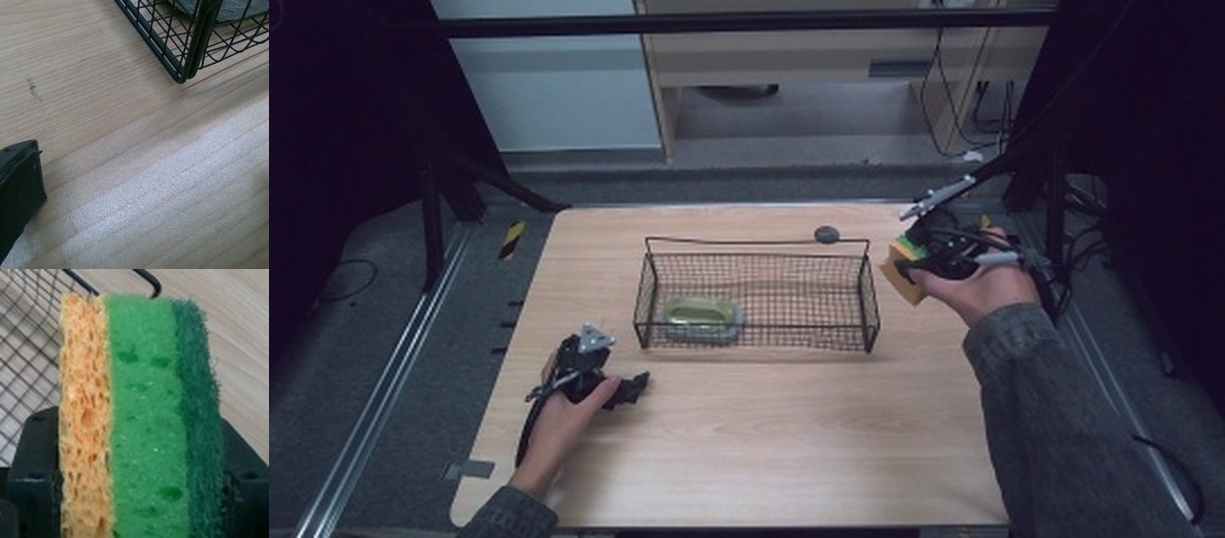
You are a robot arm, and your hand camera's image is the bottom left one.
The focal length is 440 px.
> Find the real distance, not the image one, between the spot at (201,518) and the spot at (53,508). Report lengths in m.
0.024
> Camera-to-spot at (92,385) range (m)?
0.077
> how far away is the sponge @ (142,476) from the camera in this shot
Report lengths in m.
0.072
